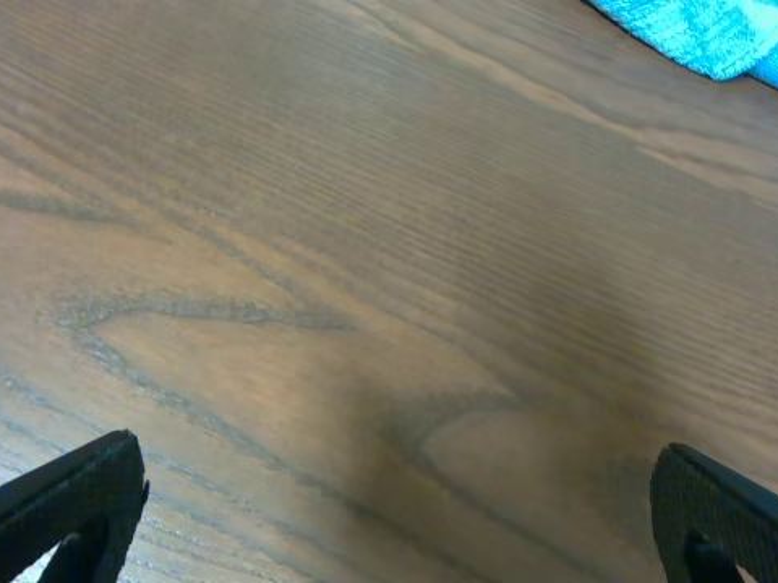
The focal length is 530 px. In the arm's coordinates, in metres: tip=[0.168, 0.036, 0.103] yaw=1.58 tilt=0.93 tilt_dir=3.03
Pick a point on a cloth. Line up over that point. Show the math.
Cloth: at (728, 38)
Spot straight below the gripper: (341, 527)
Error right in the picture ≈ 0.236 m
Error up in the picture ≈ 0.299 m
Picture right, in the arm's axes = (cos(yaw), sin(yaw)) = (cos(1.58), sin(1.58)) = (-0.009, 1.000)
Picture up, in the arm's axes = (-sin(yaw), cos(yaw)) = (-1.000, -0.009)
Move = error right × picture right + error up × picture up = 0.236 × (-0.009, 1.000) + 0.299 × (-1.000, -0.009) = (-0.301, 0.233) m
Target = tip + move = (0.168, 0.036) + (-0.301, 0.233) = (-0.133, 0.269) m
Length of the move = √((-0.301)² + 0.233²) = 0.381 m
Already lined up (within 0.02 m)? 0.381 ≥ 0.02, so no
